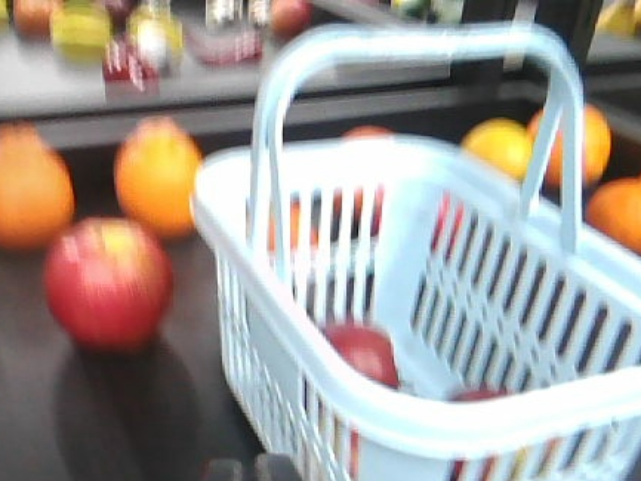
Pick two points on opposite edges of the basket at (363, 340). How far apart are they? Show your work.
Physical size ≈ 22.0 cm
Endpoints: (244, 409), (579, 217)
Apparent size = √((579 − 244)² + (409 − 217)²) = 386 px
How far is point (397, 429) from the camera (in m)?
0.27
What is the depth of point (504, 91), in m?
0.95
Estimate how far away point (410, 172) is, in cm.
50.5
